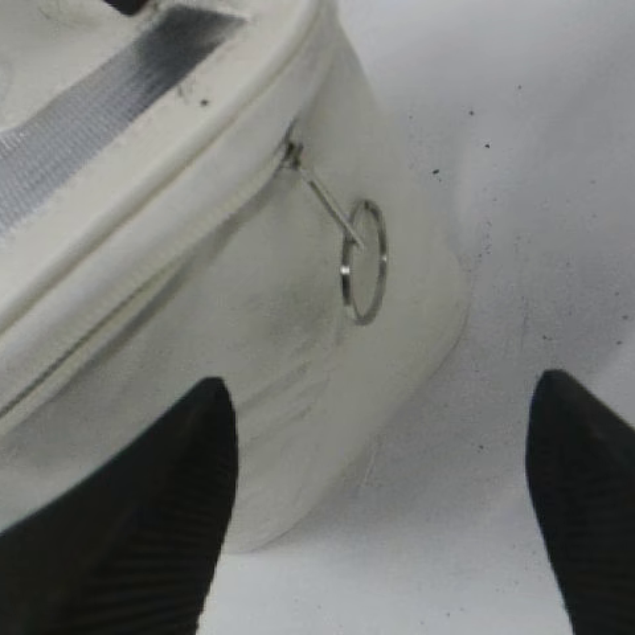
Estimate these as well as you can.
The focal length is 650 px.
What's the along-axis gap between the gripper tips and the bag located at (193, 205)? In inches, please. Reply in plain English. In the pointing direction, the distance still to close between the jaws and the bag located at (193, 205) is 0.5 inches.
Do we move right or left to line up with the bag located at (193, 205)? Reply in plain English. From the hand's current position, the bag located at (193, 205) is to the left.
